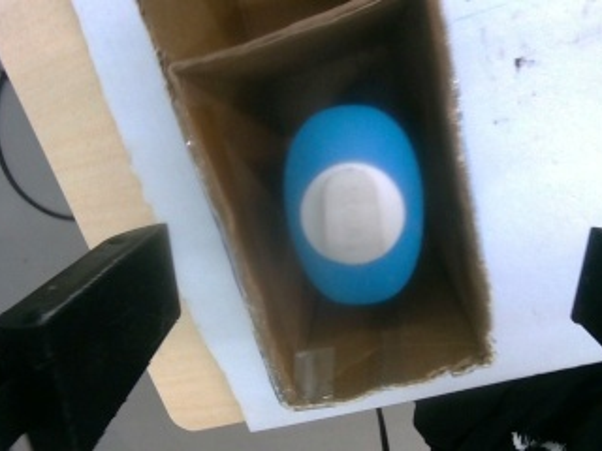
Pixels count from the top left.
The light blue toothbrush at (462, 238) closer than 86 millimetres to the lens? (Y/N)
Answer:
I can't answer that: there isn't a light blue toothbrush in the photo.
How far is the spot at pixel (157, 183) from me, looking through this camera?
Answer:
335 millimetres
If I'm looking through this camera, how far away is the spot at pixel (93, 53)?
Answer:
316 millimetres
